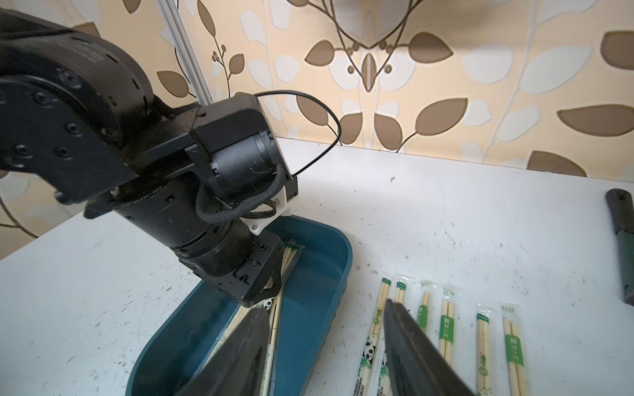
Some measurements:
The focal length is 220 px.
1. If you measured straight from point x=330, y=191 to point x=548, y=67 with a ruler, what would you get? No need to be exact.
44 centimetres
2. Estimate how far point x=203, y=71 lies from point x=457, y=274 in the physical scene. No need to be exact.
87 centimetres
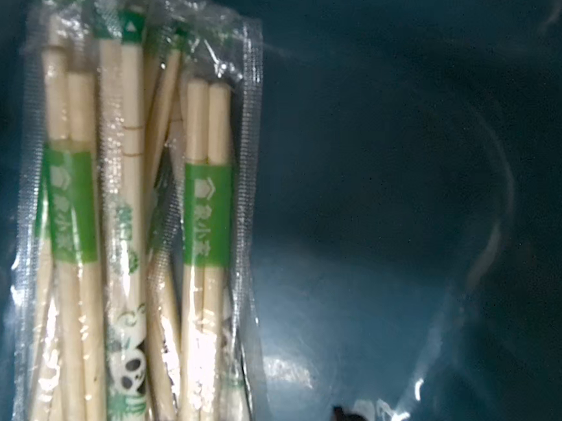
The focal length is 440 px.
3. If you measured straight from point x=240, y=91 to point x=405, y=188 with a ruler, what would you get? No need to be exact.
5 centimetres
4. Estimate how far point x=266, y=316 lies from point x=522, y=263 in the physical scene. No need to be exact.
7 centimetres
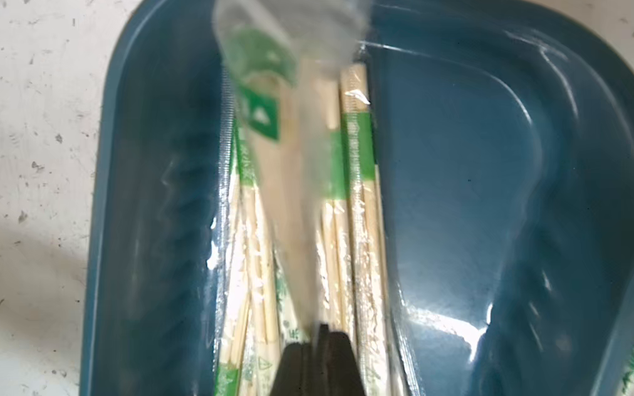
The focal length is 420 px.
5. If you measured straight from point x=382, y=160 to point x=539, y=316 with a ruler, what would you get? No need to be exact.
8 centimetres
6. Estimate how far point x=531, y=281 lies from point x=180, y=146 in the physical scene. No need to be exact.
15 centimetres
